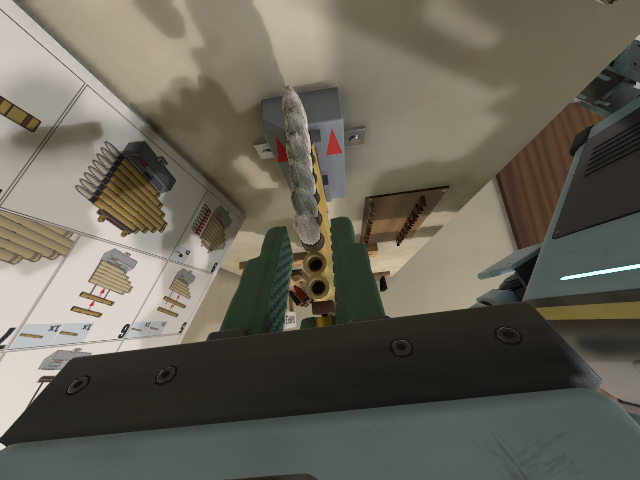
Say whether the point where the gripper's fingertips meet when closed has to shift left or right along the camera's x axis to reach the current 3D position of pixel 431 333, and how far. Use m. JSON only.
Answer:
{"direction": "right", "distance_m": 0.028}

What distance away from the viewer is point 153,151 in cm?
23.5

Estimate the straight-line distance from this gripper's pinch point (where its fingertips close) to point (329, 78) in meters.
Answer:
0.126

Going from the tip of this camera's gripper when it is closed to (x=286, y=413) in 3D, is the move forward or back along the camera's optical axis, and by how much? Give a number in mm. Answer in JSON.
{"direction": "back", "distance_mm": 103}

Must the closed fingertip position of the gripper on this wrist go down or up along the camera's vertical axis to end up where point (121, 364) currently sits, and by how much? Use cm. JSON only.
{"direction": "down", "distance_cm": 3.0}

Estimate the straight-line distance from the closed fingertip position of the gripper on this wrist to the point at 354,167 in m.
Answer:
0.198

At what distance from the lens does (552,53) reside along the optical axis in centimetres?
20.2

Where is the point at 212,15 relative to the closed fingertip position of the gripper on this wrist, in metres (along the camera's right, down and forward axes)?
(-0.054, -0.121, 0.002)

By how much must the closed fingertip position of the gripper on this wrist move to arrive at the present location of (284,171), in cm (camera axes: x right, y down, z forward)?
(-2.8, -6.2, 10.9)

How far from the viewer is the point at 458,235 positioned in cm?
138.6

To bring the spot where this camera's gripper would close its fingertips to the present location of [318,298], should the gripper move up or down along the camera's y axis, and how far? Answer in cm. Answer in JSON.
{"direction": "down", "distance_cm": 3.5}

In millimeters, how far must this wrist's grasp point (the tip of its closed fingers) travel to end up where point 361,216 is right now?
349

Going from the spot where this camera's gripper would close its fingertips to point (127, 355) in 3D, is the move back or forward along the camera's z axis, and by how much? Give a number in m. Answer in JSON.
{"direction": "back", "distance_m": 0.084}

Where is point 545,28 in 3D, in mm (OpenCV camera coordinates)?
(146, -137, 182)

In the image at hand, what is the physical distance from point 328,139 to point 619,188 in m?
0.456

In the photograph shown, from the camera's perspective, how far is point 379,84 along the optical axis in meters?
0.213

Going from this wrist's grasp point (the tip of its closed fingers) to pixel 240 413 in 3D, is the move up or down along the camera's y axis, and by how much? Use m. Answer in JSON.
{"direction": "down", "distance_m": 0.032}

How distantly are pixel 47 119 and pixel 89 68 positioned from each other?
42 mm

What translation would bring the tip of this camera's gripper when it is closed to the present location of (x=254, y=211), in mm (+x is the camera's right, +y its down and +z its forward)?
(-93, -41, 269)

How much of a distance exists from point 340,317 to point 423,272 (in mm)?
1370
